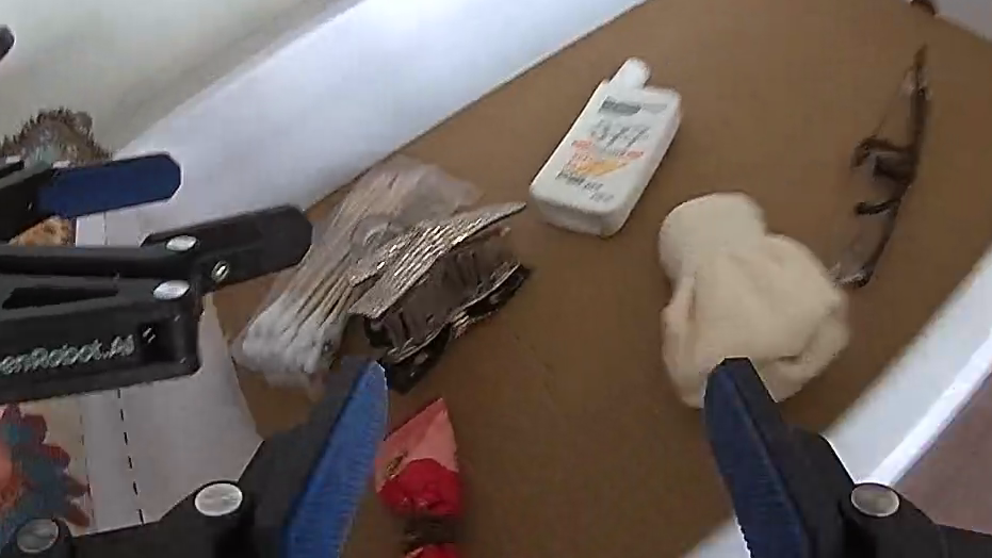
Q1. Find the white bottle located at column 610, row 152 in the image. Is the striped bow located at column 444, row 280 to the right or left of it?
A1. Left

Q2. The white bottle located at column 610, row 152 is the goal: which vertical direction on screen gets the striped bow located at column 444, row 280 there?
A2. Up

